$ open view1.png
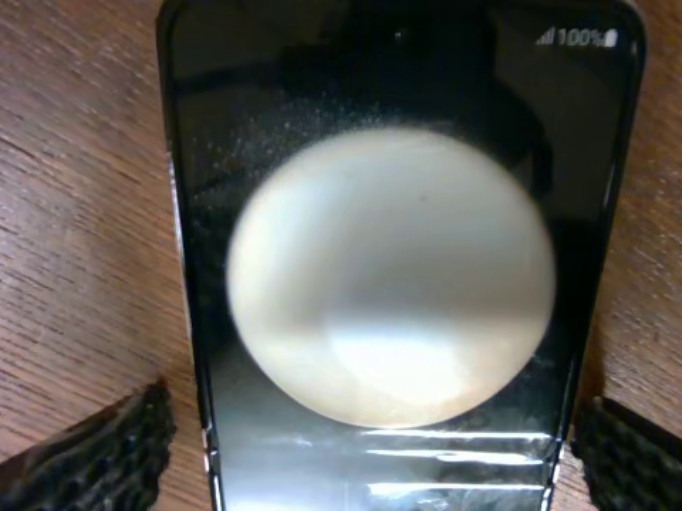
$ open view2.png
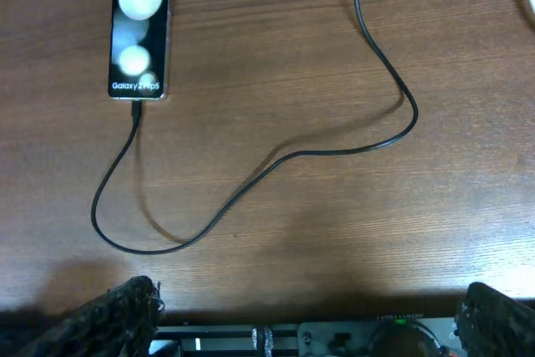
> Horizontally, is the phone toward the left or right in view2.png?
left
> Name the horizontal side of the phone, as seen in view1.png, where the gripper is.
left
